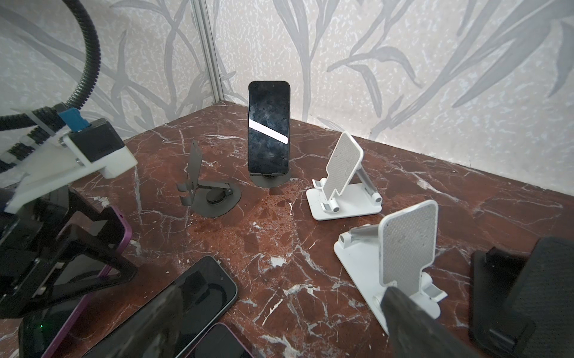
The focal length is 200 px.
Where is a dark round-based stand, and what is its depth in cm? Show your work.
Location: (262, 180)
Edge pixels: (253, 181), (290, 177)
Size in the image = √((290 - 253)² + (181 - 177)²) = 37 px
True size ≈ 7.3 cm
Distance from the camera = focal length · true size / size in the image = 200 · 7.3 / 37 = 39.5 cm
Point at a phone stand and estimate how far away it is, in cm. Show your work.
Location: (327, 202)
Edge pixels: (306, 194), (364, 171)
Size in the image = √((364 - 306)² + (194 - 171)²) = 62 px
True size ≈ 10.0 cm
Distance from the camera = focal length · true size / size in the image = 200 · 10.0 / 62 = 32.3 cm
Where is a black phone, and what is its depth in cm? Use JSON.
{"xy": [220, 343], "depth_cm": 19.3}
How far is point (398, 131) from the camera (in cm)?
47.7
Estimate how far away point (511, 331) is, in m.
0.18
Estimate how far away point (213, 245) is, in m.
0.29
